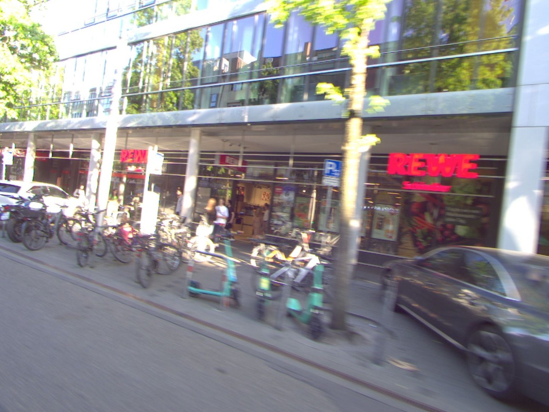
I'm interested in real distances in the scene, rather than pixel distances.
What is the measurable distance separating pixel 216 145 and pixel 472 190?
9679 millimetres

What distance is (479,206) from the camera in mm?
10568

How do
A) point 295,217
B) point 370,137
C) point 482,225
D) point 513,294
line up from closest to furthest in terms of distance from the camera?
1. point 513,294
2. point 370,137
3. point 482,225
4. point 295,217

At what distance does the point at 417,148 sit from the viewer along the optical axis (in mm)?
10790

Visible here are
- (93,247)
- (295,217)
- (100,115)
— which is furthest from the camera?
(100,115)

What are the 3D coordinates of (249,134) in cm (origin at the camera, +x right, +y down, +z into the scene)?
(-88, -240, 1228)

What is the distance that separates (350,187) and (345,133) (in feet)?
2.69

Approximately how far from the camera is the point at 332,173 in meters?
9.20

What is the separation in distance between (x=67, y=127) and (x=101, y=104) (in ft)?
7.52

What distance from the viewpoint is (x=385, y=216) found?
1207 centimetres

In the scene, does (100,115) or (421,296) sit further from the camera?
(100,115)

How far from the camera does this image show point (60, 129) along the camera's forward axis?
17235mm

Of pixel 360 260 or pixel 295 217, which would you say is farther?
pixel 295 217

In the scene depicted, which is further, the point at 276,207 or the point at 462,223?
the point at 276,207

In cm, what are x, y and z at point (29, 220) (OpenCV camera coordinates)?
(-595, 35, 861)

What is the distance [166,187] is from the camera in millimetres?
18038

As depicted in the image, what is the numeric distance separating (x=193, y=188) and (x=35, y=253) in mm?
5523

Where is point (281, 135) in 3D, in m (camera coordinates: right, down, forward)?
(0.22, -2.24, 11.61)

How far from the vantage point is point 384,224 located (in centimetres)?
1209

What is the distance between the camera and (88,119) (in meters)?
16.0

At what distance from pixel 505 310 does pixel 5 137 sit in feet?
92.6

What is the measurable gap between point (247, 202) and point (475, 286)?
22.8 meters

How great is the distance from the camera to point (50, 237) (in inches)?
362
